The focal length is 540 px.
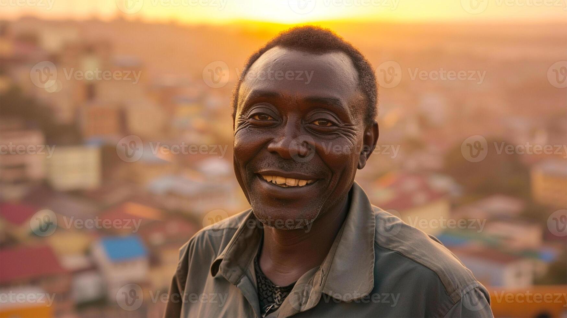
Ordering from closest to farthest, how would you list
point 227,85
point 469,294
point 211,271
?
point 469,294 < point 211,271 < point 227,85

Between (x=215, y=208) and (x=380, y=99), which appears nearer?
(x=380, y=99)

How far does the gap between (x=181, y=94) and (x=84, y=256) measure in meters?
14.9

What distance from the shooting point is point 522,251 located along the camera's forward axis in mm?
28438

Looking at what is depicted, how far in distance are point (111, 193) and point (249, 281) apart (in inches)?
1197

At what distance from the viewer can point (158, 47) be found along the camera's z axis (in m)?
40.8

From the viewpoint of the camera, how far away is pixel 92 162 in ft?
106

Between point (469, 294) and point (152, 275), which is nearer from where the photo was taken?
point (469, 294)

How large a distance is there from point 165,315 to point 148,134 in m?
34.2

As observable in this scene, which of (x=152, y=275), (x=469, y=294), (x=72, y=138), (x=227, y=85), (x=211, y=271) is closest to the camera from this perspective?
(x=469, y=294)

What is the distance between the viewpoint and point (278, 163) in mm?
1875

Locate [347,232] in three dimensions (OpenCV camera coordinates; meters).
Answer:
(0.24, 0.27, 1.98)

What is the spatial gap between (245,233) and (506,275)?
2558cm

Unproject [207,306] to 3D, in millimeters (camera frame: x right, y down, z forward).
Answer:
(-307, 598, 2182)

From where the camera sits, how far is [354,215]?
2039mm

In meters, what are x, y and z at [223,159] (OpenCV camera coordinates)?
(-4.07, 0.06, 36.56)

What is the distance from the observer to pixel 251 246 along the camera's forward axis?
226 centimetres

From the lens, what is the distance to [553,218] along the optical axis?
106 feet

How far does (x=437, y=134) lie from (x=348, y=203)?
124ft

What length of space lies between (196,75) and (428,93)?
702 inches

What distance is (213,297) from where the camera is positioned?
2.19 m

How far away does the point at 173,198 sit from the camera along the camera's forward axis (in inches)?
1240
